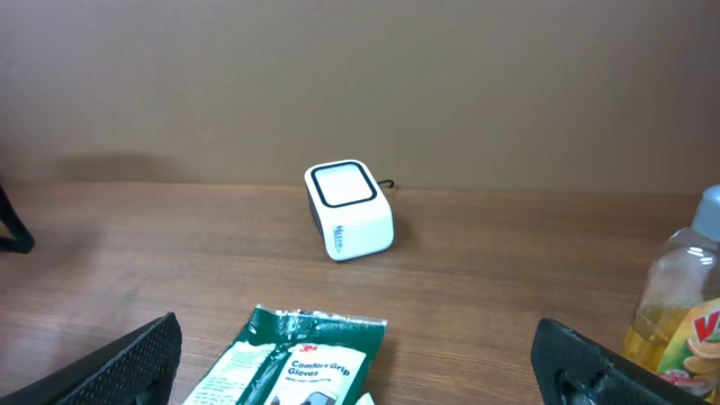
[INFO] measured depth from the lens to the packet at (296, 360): 0.292 metres
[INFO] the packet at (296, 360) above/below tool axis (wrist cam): 0.166 metres down
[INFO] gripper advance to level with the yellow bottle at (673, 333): 0.106 metres
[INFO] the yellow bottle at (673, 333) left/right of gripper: Right
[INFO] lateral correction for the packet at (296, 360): Left
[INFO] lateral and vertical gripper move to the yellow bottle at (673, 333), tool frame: 0.203 metres right; 0.103 metres down
